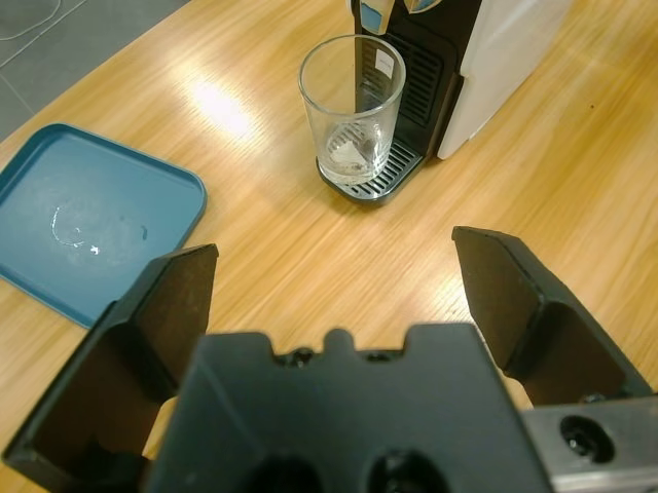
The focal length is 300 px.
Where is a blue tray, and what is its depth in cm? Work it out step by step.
Position in the image: (93, 207)
Opposite edges: (38, 299), (128, 149)
Span in pixels = √((128 − 38)² + (299 − 149)²) = 175 px
Actual span ≈ 17.1 cm
Depth = focal length × actual span ÷ span in pixels = 300 × 17.1 ÷ 175 = 29.3 cm
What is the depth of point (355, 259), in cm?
27.8
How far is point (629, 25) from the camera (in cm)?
35.3
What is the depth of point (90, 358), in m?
0.064
